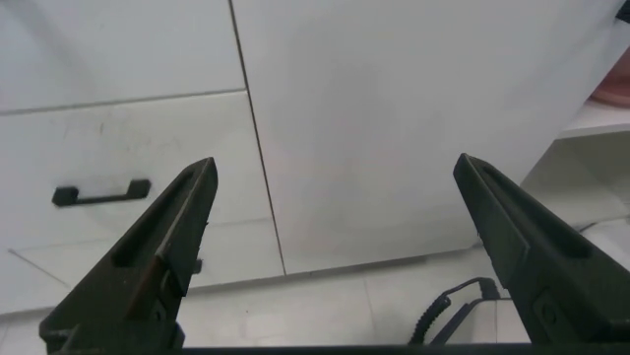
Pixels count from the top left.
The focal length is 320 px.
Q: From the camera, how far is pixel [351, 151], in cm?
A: Around 39.7 cm.
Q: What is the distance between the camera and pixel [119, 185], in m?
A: Around 0.379 m.
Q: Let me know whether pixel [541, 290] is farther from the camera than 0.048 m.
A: Yes.
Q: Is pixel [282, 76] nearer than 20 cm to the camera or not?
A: No.
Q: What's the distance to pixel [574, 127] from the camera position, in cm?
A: Around 44.8 cm.
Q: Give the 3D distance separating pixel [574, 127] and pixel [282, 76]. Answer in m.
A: Around 0.427 m.
